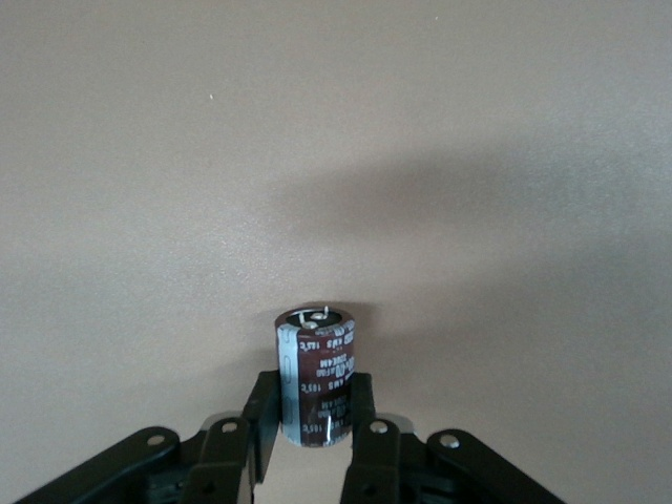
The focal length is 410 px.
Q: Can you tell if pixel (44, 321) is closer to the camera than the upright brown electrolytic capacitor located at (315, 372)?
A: no
